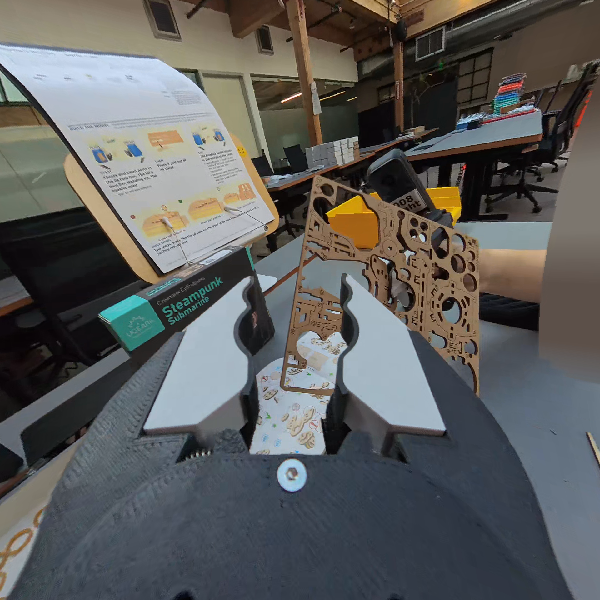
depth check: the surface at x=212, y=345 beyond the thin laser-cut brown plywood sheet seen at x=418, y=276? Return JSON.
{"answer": false}

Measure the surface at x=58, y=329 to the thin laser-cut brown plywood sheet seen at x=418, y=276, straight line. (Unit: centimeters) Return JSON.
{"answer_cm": 141}

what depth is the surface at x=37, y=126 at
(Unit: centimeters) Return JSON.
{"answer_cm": 298}

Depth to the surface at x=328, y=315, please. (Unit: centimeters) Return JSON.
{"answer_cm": 18}

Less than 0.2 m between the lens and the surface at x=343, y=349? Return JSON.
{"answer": false}

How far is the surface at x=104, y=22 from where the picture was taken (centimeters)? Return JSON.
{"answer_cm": 302}

